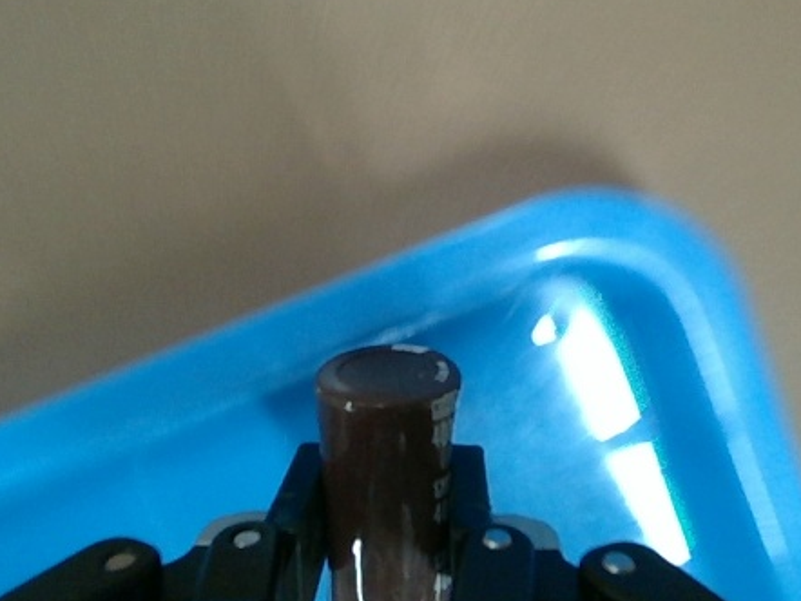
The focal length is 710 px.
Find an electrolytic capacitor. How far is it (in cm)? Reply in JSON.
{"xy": [385, 395], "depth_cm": 12.9}
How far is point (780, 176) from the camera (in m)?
0.176
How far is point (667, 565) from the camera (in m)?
0.110
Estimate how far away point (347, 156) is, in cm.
17.2
